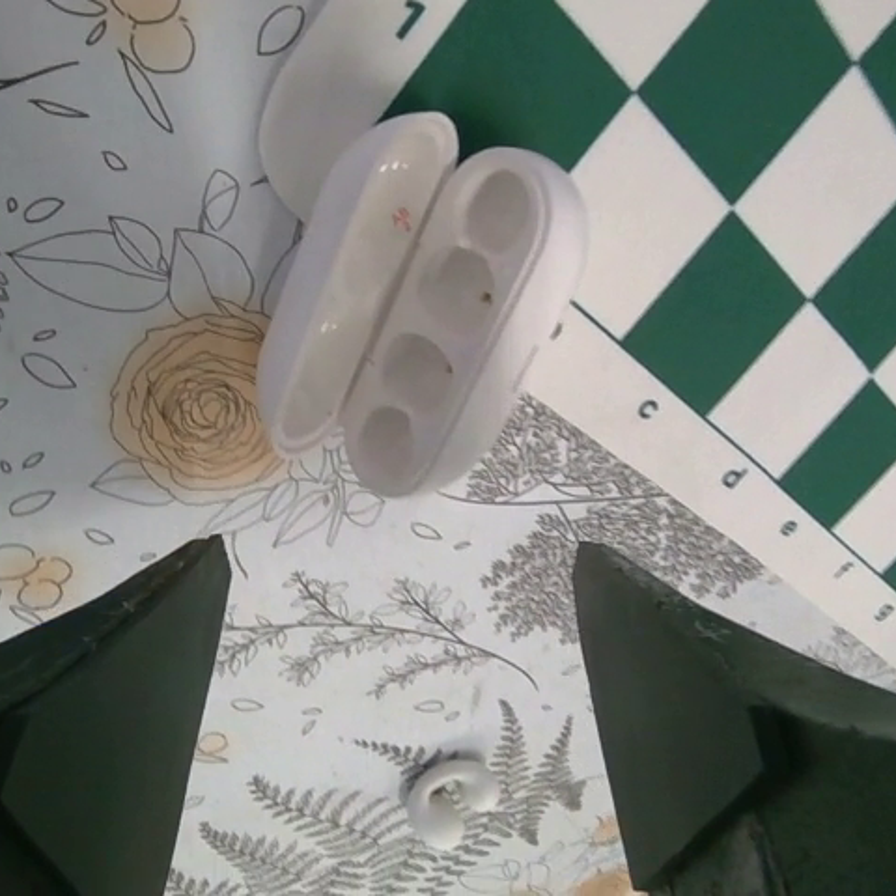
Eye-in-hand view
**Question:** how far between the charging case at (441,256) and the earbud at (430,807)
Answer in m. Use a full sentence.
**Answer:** In the real scene, the charging case at (441,256) and the earbud at (430,807) are separated by 0.169 metres, point to point.

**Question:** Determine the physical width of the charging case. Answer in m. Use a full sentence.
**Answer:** Edge to edge, the charging case spans 0.045 metres.

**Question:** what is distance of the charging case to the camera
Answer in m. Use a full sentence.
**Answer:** The distance from the camera to the charging case is 0.140 metres.

